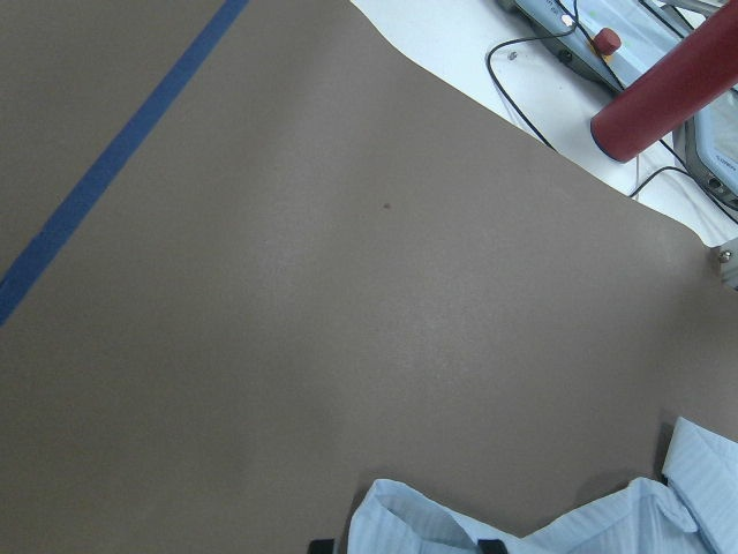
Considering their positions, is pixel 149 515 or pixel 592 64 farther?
pixel 592 64

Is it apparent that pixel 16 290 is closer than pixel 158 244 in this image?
Yes

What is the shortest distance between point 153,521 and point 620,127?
0.569 m

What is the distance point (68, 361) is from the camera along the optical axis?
0.625ft

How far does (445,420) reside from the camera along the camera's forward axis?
0.246 meters

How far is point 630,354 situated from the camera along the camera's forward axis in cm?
31.7

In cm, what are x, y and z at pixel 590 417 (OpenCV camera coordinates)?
(11.7, 7.3, 28.4)

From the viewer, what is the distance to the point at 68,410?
0.184 metres

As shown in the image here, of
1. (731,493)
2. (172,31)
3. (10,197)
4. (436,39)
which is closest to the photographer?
(10,197)

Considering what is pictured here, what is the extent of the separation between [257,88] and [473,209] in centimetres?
13.6

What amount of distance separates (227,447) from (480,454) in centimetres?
11.5

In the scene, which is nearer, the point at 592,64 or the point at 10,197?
the point at 10,197

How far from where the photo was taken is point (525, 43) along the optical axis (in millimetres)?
614

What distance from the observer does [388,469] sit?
0.738ft

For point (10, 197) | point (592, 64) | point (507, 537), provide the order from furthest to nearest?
point (592, 64) → point (507, 537) → point (10, 197)

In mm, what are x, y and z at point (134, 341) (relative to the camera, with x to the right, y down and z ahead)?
(-89, 23, 203)

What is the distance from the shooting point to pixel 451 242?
29.3 cm

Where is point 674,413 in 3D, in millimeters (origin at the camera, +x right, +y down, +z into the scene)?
(178, 78, 312)

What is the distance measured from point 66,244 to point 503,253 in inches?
8.58

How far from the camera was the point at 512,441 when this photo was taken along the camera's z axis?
25.7 centimetres

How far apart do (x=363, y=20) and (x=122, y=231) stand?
21.0 cm

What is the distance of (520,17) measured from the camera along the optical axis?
630 mm

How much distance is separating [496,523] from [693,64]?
47.0 centimetres
